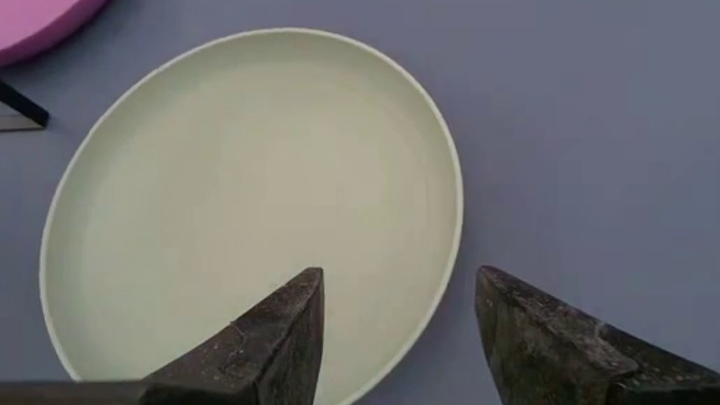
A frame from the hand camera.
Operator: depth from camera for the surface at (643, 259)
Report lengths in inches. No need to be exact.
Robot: Approx. 7 inches
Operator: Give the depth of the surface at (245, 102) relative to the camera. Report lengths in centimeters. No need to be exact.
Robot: Approx. 25 centimeters
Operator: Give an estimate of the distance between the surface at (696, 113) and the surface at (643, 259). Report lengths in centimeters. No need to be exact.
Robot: Approx. 8 centimeters
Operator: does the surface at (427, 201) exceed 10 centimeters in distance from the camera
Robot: Yes
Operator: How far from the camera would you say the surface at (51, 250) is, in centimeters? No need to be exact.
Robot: Approx. 21 centimeters
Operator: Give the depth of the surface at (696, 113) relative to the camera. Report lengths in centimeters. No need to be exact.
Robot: Approx. 21 centimeters
